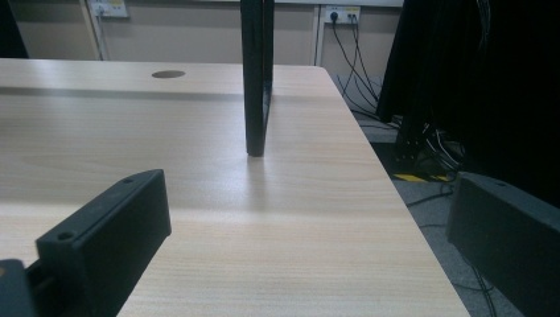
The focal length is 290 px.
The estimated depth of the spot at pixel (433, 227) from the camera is 975 mm.
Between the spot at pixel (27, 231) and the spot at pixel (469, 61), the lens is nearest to the spot at pixel (27, 231).
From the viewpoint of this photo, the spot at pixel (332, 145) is 248 mm away.
